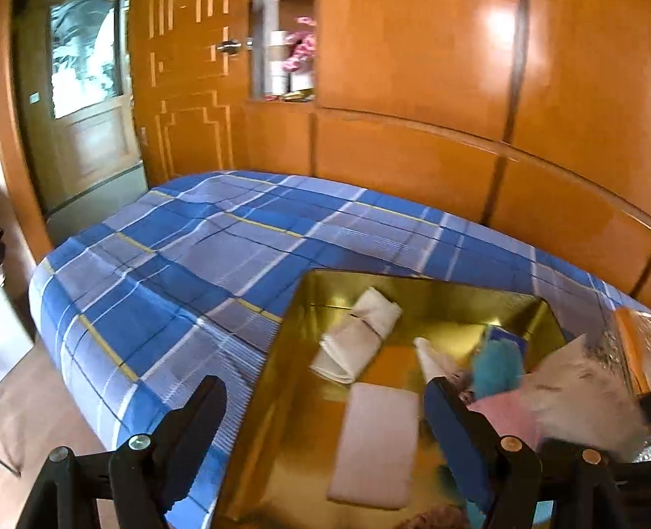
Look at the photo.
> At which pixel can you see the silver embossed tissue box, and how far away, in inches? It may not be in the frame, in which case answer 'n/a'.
n/a
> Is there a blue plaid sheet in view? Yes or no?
Yes.
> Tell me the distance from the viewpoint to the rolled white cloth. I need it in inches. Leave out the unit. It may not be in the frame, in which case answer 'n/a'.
10.4
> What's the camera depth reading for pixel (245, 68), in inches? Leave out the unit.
40.2
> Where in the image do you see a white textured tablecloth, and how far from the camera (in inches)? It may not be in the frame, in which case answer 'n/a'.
n/a
